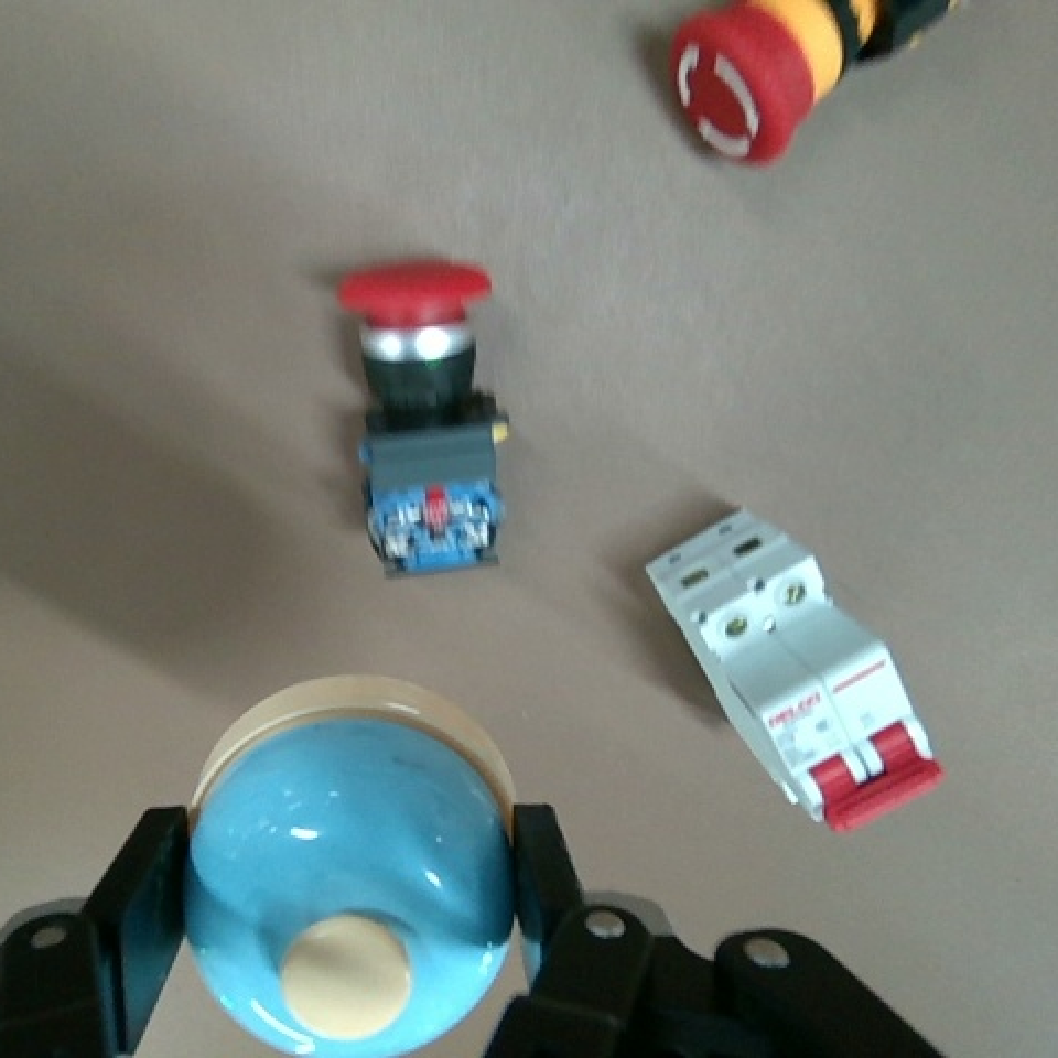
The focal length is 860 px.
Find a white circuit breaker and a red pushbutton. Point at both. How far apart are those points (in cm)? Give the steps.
White circuit breaker: pixel (807, 684), depth: about 21.4 cm
Red pushbutton: pixel (743, 82), depth: about 19.0 cm
Difference in the image plane: about 14.2 cm
Depth difference = 21.4 - 19.0 = 2.4 cm
Total distance = sqrt(difference in the image plane^2 + depth difference^2) = sqrt(14.2^2 + 2.4^2) = 14.4 cm
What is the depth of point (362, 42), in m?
0.21
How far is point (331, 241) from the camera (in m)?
0.22
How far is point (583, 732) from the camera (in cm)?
29.0
